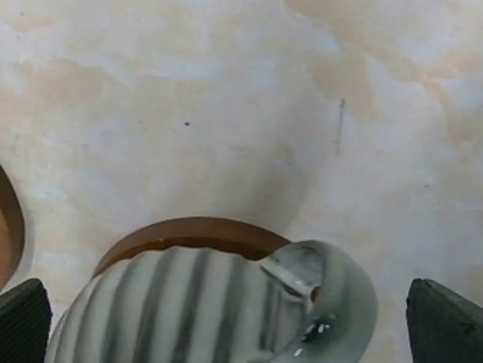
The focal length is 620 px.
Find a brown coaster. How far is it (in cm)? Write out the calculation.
Pixel: (232, 237)
Edges: (111, 248), (274, 233)
Apparent size = √((274 - 111)² + (248 - 233)²) = 164 px
Physical size ≈ 6.2 cm
Depth = focal length · physical size / apparent size = 620 · 6.2 / 164 = 23.4 cm
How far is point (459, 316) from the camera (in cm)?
11.8
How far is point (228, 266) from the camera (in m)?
0.19
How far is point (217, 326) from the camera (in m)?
0.17
